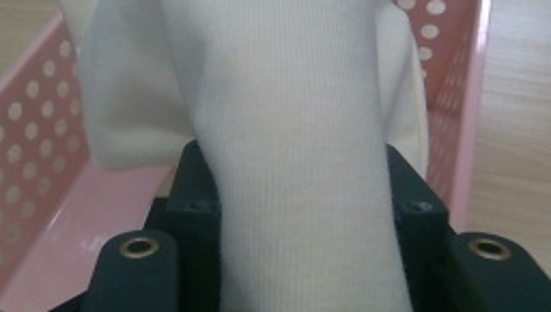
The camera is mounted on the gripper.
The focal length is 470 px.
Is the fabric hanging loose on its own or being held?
It is being held between the jaws of the gripper.
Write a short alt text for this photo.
A dark gripper holds white fabric over a pink basket on a wood-look surface.
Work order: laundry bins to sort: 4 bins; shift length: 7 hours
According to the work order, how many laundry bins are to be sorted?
The work order lists 4 bins to sort.
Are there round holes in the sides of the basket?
Yes, there are.
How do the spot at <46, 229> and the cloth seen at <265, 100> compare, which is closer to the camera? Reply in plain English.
That's the cloth seen at <265, 100>.
